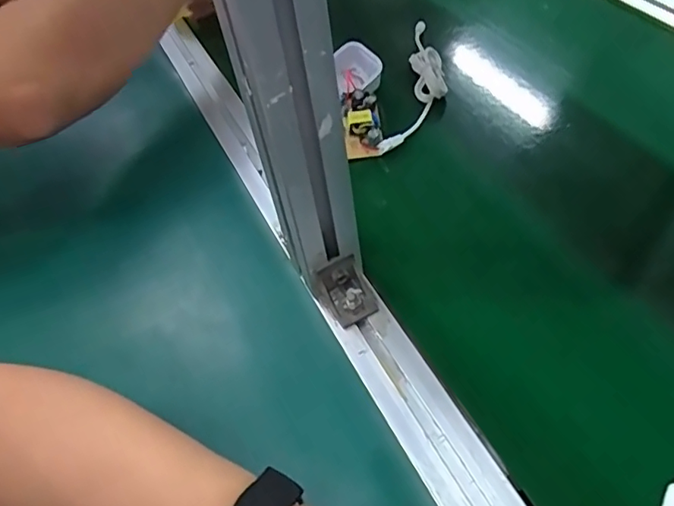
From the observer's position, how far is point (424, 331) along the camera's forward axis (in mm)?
416

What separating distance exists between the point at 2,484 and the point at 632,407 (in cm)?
44.6

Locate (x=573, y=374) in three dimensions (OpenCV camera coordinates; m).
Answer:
(0.196, 0.101, 0.451)

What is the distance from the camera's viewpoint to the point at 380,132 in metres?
0.46

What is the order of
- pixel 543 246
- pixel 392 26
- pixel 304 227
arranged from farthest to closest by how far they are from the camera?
pixel 392 26, pixel 543 246, pixel 304 227

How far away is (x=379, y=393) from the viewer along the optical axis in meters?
0.34

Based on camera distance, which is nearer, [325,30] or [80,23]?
[325,30]

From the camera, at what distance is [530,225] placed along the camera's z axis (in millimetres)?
442

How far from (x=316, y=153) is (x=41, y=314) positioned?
1.150 ft

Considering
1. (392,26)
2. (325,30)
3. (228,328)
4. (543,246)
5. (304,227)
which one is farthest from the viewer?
(392,26)

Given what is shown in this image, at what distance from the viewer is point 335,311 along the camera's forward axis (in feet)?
1.21

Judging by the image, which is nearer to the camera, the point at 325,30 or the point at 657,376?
the point at 325,30

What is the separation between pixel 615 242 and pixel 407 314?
0.19 meters

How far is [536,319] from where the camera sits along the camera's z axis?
0.44m

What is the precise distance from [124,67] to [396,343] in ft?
1.13

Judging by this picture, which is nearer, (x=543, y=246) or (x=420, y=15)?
(x=543, y=246)

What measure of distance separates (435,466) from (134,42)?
415mm

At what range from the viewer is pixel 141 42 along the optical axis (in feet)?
1.57

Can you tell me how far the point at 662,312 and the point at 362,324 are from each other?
0.27 metres

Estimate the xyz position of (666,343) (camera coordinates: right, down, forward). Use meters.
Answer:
(0.273, 0.075, 0.452)

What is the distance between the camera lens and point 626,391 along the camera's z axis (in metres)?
0.45

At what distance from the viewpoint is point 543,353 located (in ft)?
1.47

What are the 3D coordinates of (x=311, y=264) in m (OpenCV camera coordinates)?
(-0.016, 0.007, 0.351)
